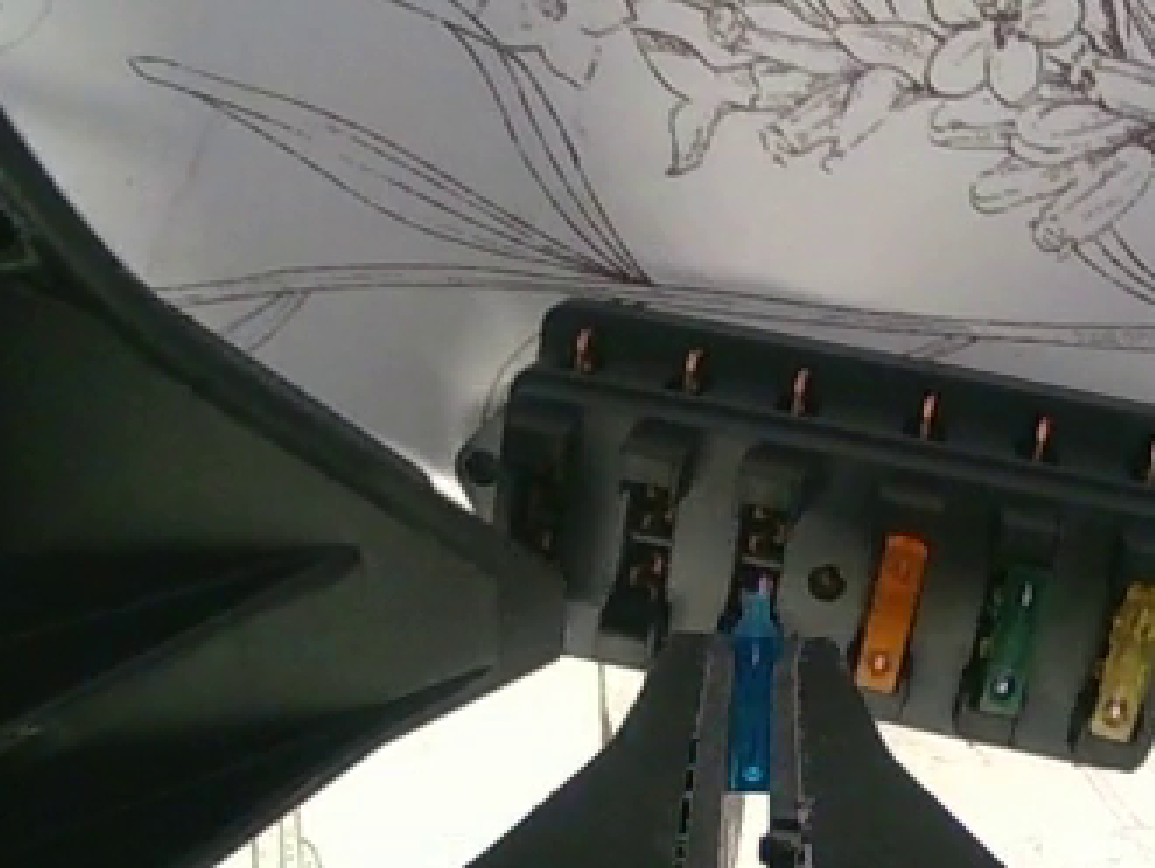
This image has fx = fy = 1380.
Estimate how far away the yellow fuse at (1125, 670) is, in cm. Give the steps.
Actual span ≈ 2.0 cm
Edges: (1106, 736), (1151, 585)
Apparent span = √((1151 - 1106)² + (736 - 585)²) = 158 px
Distance = focal length · actual span / apparent span = 1380 · 2.0 / 158 = 17.5 cm
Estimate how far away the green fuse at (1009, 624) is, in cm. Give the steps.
Actual span ≈ 1.9 cm
Edges: (994, 711), (1019, 570)
Apparent span = √((1019 - 994)² + (711 - 570)²) = 143 px
Distance = focal length · actual span / apparent span = 1380 · 1.9 / 143 = 18.3 cm
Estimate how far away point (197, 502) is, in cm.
13.0
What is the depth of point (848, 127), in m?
0.189
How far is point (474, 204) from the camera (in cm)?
20.0
